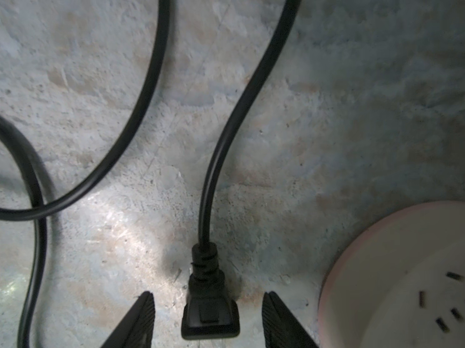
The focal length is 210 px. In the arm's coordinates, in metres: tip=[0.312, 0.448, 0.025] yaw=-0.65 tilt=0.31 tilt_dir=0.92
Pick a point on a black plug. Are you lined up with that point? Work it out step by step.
Black plug: at (210, 314)
Spot straight below the gripper: (205, 305)
Offset right in the image ~ 0.003 m
Offset up in the image ~ -0.002 m
Image right, in the arm's axes = (cos(yaw), sin(yaw)) = (cos(-0.65), sin(-0.65)) = (0.796, -0.605)
Image up, in the arm's axes = (-sin(yaw), cos(yaw)) = (0.605, 0.796)
Move = offset right * image right + offset up * image up = 0.003 * (0.796, -0.605) + (-0.002) * (0.605, 0.796) = (0.001, -0.003) m
New position = tip + move = (0.312, 0.448) + (0.001, -0.003) = (0.313, 0.445) m
Length of the move = sqrt(0.001**2 + (-0.003)**2) = 0.003 m
Lined up (within 0.02 m)? 0.003 < 0.02, so yes
